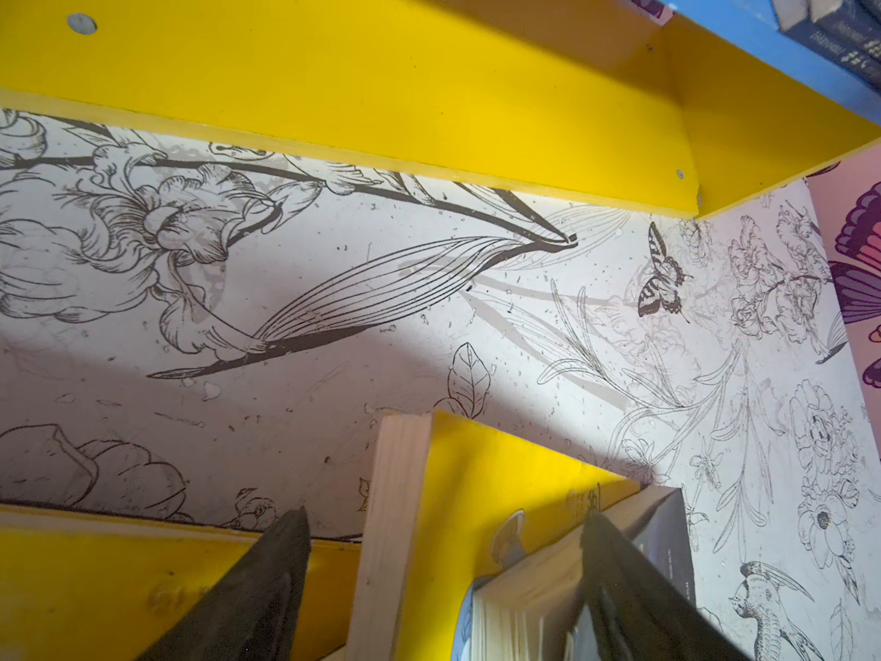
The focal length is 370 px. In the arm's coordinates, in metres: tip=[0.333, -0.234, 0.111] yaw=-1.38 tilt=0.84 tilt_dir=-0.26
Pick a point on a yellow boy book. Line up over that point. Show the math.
Yellow boy book: at (462, 531)
Going straight down, the gripper lands at: (348, 488)
Offset right in the image ≈ 0.014 m
Offset up in the image ≈ -0.003 m
Image right, in the arm's axes = (cos(yaw), sin(yaw)) = (cos(-1.38), sin(-1.38)) = (0.190, -0.982)
Image up, in the arm's axes = (-sin(yaw), cos(yaw)) = (0.982, 0.190)
Move = offset right · image right + offset up · image up = 0.014 · (0.190, -0.982) + (-0.003) · (0.982, 0.190) = (0.000, -0.014) m
Target = tip + move = (0.333, -0.234) + (0.000, -0.014) = (0.333, -0.248) m
Distance to move = √(0.000² + (-0.014)²) = 0.014 m
Already lined up (within 0.02 m)? 0.014 < 0.02, so yes
